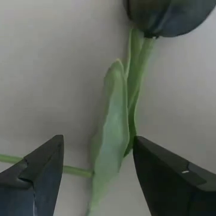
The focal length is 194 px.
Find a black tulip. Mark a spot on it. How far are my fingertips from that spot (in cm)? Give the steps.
Where the fingertips would meet: at (100, 142), depth ≈ 10.9 cm
Black tulip: at (169, 15), depth ≈ 7.6 cm
Ahead = object depth − fingertip depth = 7.6 − 10.9 = -3.3 cm
Right of the fingertips ≈ 2.4 cm
Down from the fingertips ≈ -5.6 cm
Straight-line distance = √(ahead² + right² + down²) = √((-3.3)² + 2.4² + (-5.6)²) = 6.9 cm
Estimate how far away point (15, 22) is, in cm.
9.1
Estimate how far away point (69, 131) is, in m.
0.113
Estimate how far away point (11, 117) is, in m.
0.109
